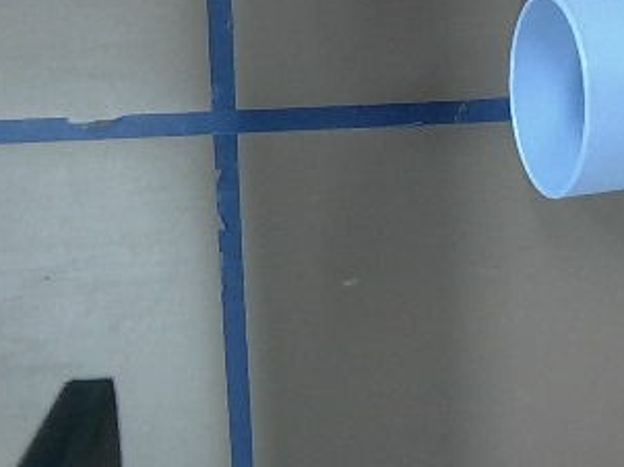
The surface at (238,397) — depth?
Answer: Somewhere near 43.6 cm.
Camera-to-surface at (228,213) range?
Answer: That's 41.0 cm.
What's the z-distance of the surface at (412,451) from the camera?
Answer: Approximately 45.0 cm.
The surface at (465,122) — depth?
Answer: Roughly 40.3 cm from the viewpoint.
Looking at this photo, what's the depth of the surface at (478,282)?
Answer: Maybe 42.6 cm.
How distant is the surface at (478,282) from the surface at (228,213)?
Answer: About 11.3 cm apart.
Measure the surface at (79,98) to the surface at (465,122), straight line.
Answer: They're about 15.9 cm apart.
